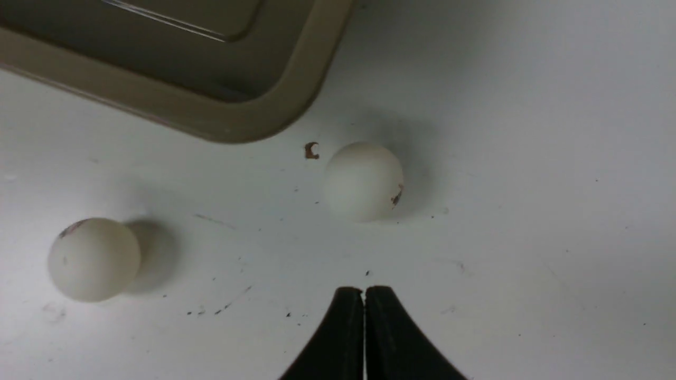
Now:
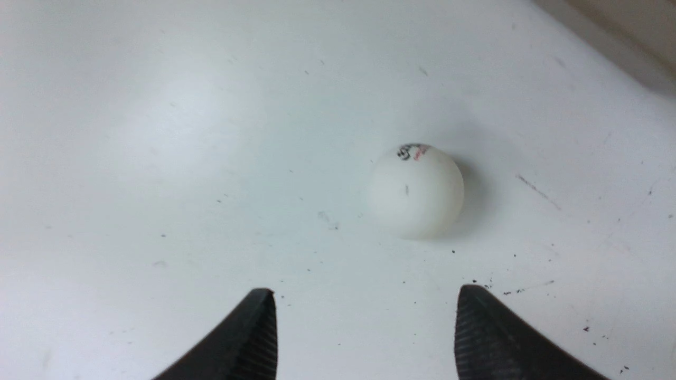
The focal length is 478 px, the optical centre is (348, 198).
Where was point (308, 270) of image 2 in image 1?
[53, 354]
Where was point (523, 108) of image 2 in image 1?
[181, 165]
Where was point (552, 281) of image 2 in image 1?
[248, 285]
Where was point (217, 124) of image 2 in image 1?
out of view
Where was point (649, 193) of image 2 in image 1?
[294, 193]
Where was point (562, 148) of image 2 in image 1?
[220, 183]
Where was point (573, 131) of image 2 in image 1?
[224, 169]
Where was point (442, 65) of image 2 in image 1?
[111, 154]
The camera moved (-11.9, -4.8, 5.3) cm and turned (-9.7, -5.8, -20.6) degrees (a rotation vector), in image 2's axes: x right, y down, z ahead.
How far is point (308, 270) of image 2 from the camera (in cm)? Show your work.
In image 1: (53, 354)
Lens distortion: small
Corrected for the turn = (53, 354) rotated by (9.7, 5.8, 20.6) degrees = (102, 169)
Parallax in x = 102 − 308 = -206 px
Pixels from centre = 102 − 348 = -246 px
Depth = (focal length × move right − pixels from centre × move ahead) / parallax = (478 × (-11.9) − (-246) × 5.3) / (-206) = (-5688.2 − (-1303.8)) / (-206) = -4384.4 / (-206) = 21.3 cm
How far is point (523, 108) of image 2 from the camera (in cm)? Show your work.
In image 1: (181, 165)
Lens distortion: small
Corrected for the turn = (181, 165) rotated by (9.7, 5.8, 20.6) degrees = (264, 36)
Parallax in x = 264 − 523 = -259 px
Pixels from centre = 264 − 348 = -84 px
Depth = (focal length × move right − pixels from centre × move ahead) / parallax = (478 × (-11.9) − (-84) × 5.3) / (-259) = (-5688.2 − (-445.2)) / (-259) = -5243 / (-259) = 20.2 cm
